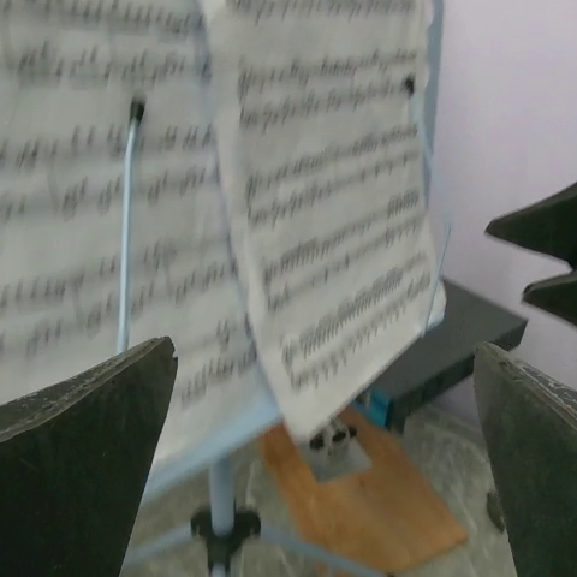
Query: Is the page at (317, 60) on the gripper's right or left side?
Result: left
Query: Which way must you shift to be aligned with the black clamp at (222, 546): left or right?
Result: left
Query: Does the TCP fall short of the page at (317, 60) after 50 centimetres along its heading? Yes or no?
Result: no
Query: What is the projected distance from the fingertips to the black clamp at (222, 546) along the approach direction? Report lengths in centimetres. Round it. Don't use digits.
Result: three centimetres
